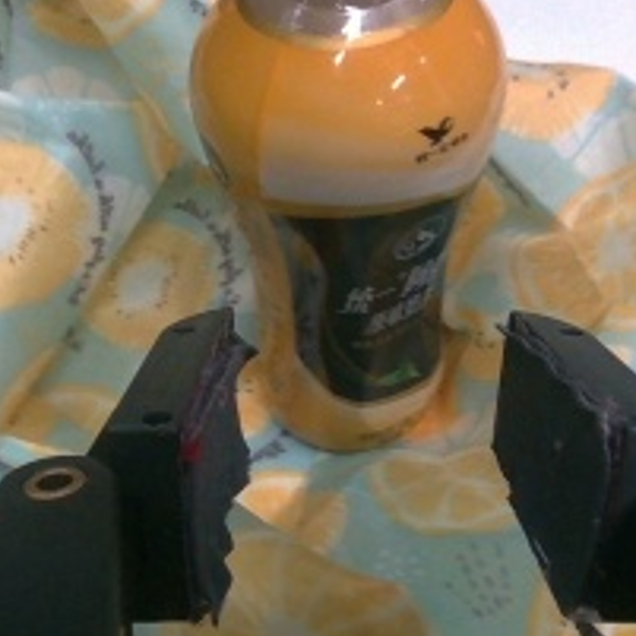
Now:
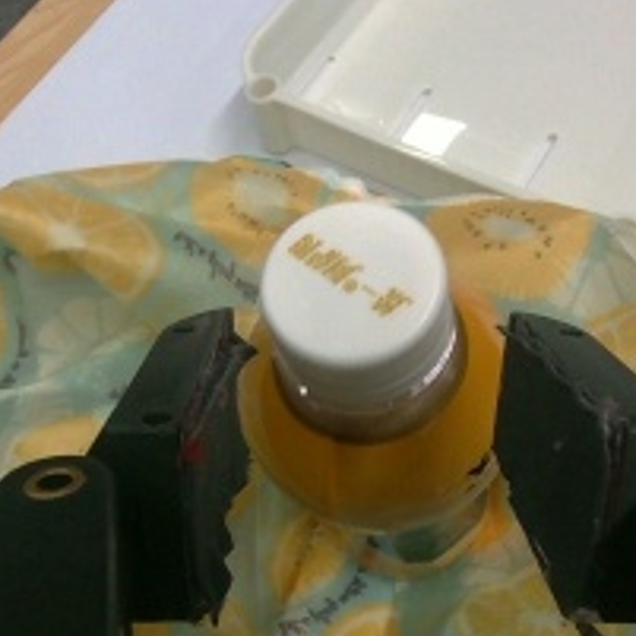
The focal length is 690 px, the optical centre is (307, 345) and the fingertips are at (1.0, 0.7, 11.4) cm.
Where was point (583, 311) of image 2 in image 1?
[585, 167]
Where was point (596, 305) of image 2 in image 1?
[600, 163]
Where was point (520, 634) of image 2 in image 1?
[436, 487]
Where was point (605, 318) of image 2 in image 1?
[608, 178]
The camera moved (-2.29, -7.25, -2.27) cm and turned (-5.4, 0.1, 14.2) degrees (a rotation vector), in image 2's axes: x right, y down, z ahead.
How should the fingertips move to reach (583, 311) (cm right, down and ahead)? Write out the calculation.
Same point in image 1: (585, 167)
Lens distortion: small
Corrected for the turn = (585, 167) rotated by (5.4, -0.1, -14.2) degrees = (531, 31)
Parallax in y = 31 - 311 = -280 px
Pixels from centre = 31 - 345 = -314 px
Depth = (focal length · move down - pixels from centre · move ahead) / parallax = (690 · (-7.25) - (-314) · (-2.27)) / (-280) = (-5002.5 - 712.78) / (-280) = -5715.28 / (-280) = 20.4 cm
Right of the camera = (x - centre x) · depth / focal length = (583 - 307) · 20.4 / 690 = 8.2 cm
Down from the camera = (y - centre y) · depth / focal length = (311 - 345) · 20.4 / 690 = -1.0 cm
Offset = (right, down, depth) - fingertips = (8.2, -1.0, 20.4) - (1.0, 0.7, 11.4) = (7.2, -1.7, 9.0) cm
Would closing now pinch that exact spot? no
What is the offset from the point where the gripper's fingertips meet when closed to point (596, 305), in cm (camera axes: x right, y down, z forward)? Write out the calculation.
Same point in image 1: (600, 163)
Lens distortion: small
Corrected for the turn = (600, 163) rotated by (5.4, -0.1, -14.2) degrees = (545, 23)
Parallax in y = 23 - 305 = -282 px
Pixels from centre = 23 - 345 = -322 px
Depth = (focal length · move down - pixels from centre · move ahead) / parallax = (690 · (-7.25) - (-322) · (-2.27)) / (-282) = (-5002.5 - 730.94) / (-282) = -5733.44 / (-282) = 20.3 cm
Right of the camera = (x - centre x) · depth / focal length = (596 - 307) · 20.3 / 690 = 8.5 cm
Down from the camera = (y - centre y) · depth / focal length = (305 - 345) · 20.3 / 690 = -1.2 cm
Offset = (right, down, depth) - fingertips = (8.5, -1.2, 20.3) - (1.0, 0.7, 11.4) = (7.5, -1.9, 8.9) cm
Would closing now pinch that exact spot? no
